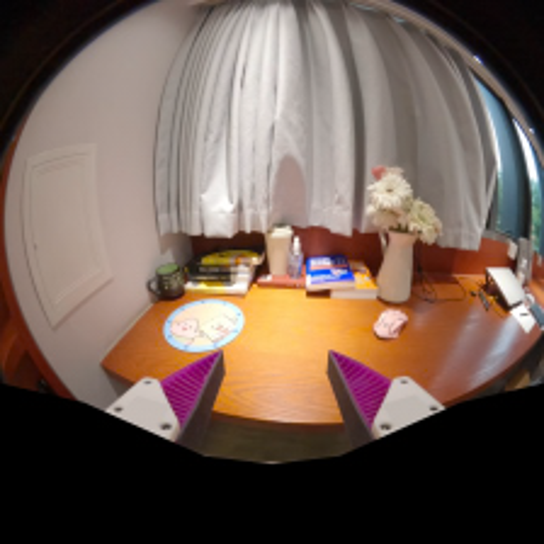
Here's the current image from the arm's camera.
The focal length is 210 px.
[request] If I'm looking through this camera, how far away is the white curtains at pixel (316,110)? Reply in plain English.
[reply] Somewhere near 21.7 inches.
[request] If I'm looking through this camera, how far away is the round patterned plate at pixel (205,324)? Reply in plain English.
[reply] Somewhere near 20.5 inches.
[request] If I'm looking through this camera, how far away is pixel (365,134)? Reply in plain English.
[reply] Somewhere near 19.9 inches.
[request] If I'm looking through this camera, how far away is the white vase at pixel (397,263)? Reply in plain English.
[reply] Somewhere near 21.1 inches.
